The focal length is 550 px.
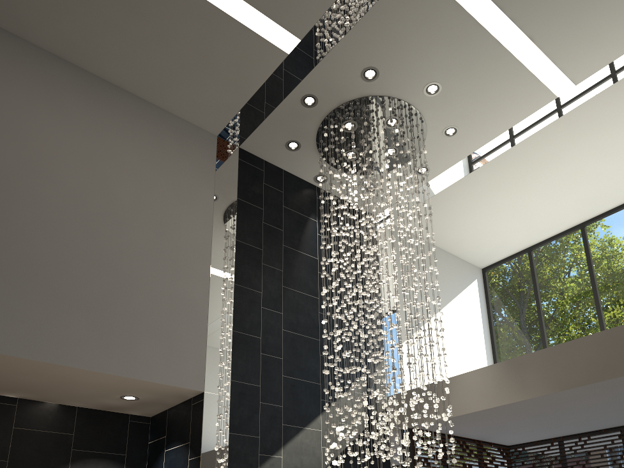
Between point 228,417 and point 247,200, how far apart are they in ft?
8.76

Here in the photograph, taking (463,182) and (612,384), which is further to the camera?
(463,182)

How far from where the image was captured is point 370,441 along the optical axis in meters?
6.36

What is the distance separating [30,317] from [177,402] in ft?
5.67

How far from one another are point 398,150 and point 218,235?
2216 mm

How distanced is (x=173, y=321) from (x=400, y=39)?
11.5ft

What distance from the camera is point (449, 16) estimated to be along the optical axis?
5.72 metres

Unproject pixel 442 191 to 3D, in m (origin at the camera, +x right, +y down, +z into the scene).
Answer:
(1.79, -0.55, 7.91)

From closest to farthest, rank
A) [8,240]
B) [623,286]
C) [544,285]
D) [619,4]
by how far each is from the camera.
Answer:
[8,240]
[619,4]
[623,286]
[544,285]

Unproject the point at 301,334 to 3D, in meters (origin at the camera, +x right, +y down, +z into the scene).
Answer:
(-0.12, 1.16, 6.43)

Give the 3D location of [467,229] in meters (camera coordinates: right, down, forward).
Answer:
(2.38, -0.05, 8.70)

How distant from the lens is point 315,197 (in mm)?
7654

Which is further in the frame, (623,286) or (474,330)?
(474,330)

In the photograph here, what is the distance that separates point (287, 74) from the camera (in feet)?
20.5

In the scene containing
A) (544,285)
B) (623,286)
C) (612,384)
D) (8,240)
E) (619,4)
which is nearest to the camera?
(8,240)

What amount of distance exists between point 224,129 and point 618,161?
16.3 ft

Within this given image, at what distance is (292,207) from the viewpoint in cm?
727

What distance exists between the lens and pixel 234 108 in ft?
21.7

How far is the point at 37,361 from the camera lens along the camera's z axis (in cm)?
446

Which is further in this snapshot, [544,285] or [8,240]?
[544,285]

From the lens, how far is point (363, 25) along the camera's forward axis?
578 centimetres

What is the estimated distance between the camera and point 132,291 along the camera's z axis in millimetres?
5300

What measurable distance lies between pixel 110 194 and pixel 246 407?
8.18 ft
